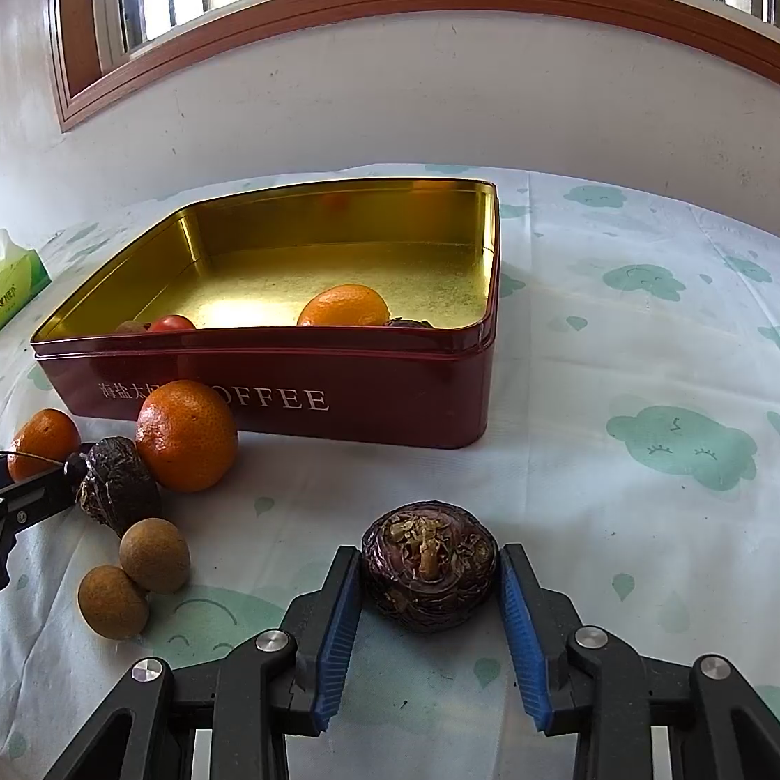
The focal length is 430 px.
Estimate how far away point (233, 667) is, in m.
0.067
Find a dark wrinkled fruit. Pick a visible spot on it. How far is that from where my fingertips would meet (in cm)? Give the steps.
Where the fingertips would meet: at (432, 568), depth ≈ 12.9 cm
Dark wrinkled fruit: at (429, 556), depth ≈ 10.6 cm
Ahead = object depth - fingertip depth = 10.6 - 12.9 = -2.3 cm
Right of the fingertips ≈ -0.1 cm
Down from the fingertips ≈ -1.0 cm
Straight-line distance = √(ahead² + right² + down²) = √((-2.3)² + (-0.1)² + (-1.0)²) = 2.5 cm
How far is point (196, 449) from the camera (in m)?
0.131
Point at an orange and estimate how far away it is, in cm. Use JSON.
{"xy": [185, 424], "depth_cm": 12.9}
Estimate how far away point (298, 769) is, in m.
0.089
